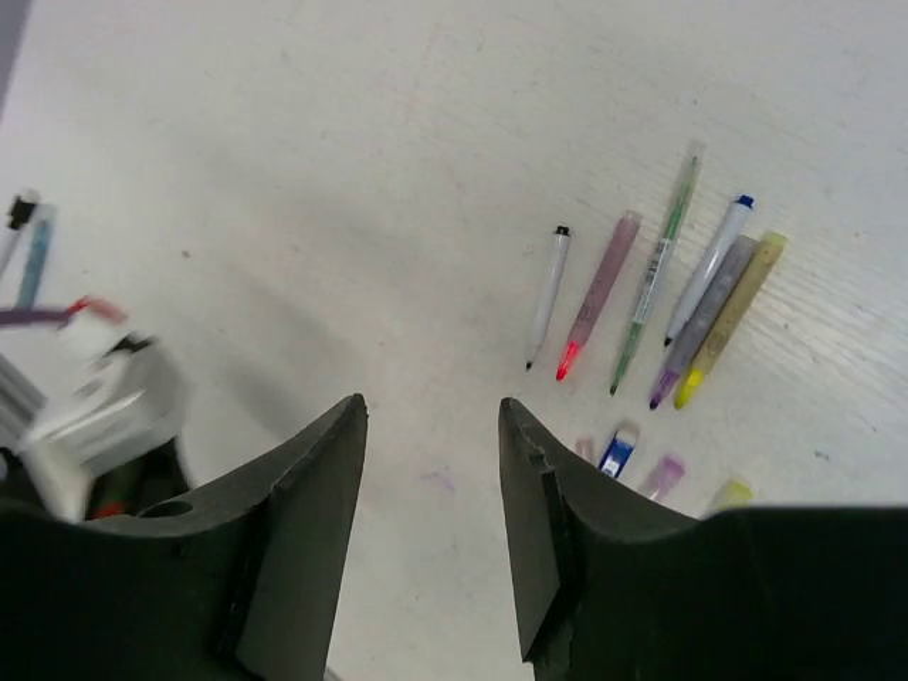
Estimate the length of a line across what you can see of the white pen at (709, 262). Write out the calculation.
Actual size ≈ 8.6 cm
Opposite edges: (665, 338), (748, 196)
Size in the image = √((748 − 665)² + (338 − 196)²) = 164 px
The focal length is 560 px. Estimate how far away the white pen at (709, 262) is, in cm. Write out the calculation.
Depth = focal length × actual size / size in the image = 560 × 8.6 / 164 = 29.4 cm
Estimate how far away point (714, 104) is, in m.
0.295
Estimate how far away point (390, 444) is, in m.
0.389
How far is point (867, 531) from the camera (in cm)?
3.4
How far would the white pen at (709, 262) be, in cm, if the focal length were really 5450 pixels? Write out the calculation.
Depth = focal length × actual size / size in the image = 5450 × 8.6 / 164 = 285.8 cm
